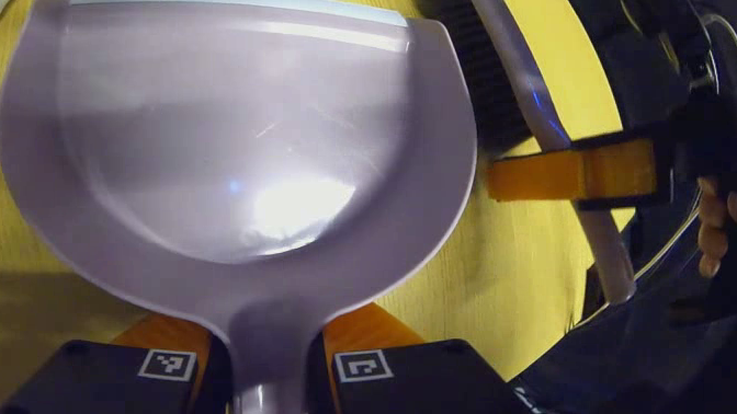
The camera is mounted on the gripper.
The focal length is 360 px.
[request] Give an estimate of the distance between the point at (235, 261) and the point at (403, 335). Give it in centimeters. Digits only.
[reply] 7.0
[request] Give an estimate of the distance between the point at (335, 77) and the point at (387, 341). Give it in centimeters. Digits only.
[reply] 12.1
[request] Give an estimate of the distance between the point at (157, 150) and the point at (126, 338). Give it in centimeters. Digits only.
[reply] 8.2
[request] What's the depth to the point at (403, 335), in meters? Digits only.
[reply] 0.104
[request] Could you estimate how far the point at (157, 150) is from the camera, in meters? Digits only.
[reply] 0.116
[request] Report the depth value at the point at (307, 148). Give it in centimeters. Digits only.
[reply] 14.4
